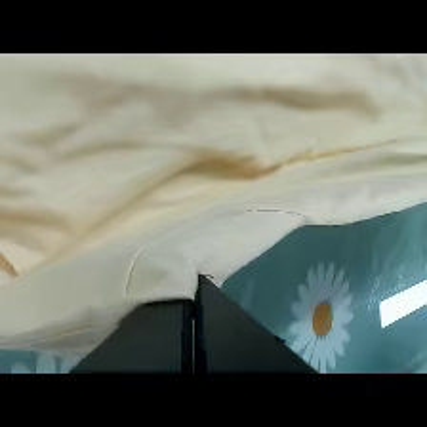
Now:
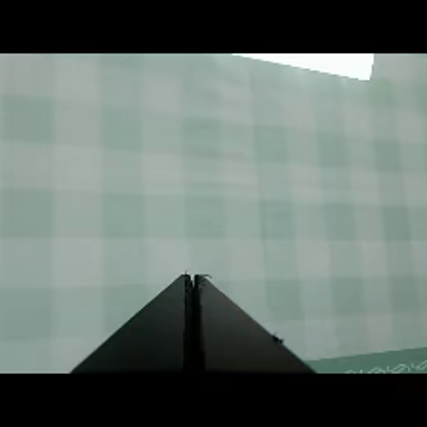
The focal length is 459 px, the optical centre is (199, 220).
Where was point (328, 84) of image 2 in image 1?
out of view
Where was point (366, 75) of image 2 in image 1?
out of view
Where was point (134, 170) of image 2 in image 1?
out of view
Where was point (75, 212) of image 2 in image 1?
out of view
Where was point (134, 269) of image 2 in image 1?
out of view
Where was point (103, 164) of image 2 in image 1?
out of view
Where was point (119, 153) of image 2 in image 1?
out of view
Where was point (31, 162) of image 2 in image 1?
out of view
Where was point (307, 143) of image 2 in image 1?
out of view
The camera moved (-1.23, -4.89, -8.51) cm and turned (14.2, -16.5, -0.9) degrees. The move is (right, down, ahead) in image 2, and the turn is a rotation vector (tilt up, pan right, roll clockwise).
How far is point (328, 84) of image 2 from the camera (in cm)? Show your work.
In image 1: out of view, so can't triangulate
Depth by eye ~ 50.8 cm
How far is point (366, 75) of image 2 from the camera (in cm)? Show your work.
In image 1: out of view, so can't triangulate
Depth by eye ~ 53.3 cm
